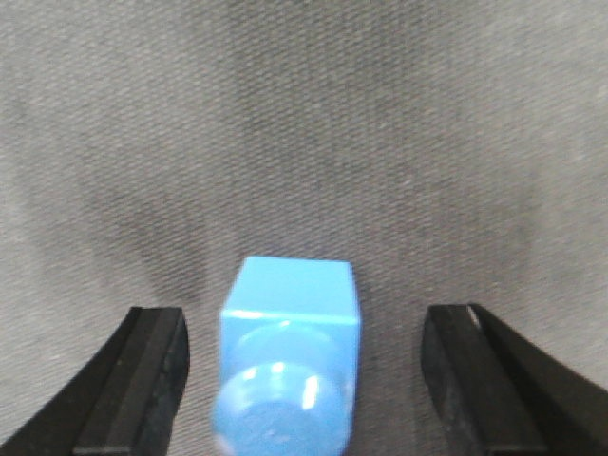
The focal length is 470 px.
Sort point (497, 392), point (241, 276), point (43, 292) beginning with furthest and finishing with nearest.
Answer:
point (43, 292) → point (241, 276) → point (497, 392)

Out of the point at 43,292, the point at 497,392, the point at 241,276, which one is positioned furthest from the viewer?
the point at 43,292

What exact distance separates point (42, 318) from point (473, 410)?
12.7cm

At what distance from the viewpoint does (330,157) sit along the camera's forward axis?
0.131m

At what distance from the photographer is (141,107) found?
0.129 m

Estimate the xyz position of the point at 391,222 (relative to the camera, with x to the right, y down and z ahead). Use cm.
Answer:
(2.5, 0.3, 13.5)

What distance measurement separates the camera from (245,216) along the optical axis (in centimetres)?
13.5

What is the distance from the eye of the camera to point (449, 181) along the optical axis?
0.432 feet

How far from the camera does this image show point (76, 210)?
0.447ft

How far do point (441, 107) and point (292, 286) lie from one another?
0.062 meters

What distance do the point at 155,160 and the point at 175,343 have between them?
5.5 cm

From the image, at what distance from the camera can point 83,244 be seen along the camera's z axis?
139mm

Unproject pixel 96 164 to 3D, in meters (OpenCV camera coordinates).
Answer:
(-0.058, -0.013, 0.133)

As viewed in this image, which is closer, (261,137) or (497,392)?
(497,392)

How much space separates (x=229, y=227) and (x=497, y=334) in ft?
0.248

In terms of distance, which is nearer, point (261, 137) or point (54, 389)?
point (261, 137)

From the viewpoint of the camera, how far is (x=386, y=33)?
0.403 ft

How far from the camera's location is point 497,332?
0.096m

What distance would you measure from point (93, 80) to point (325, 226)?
0.074 meters

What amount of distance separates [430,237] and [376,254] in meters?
0.016

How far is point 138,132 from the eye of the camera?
13.0cm

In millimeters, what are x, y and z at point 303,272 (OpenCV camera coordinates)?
(0, 16, 127)

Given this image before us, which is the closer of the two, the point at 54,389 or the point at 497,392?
the point at 497,392
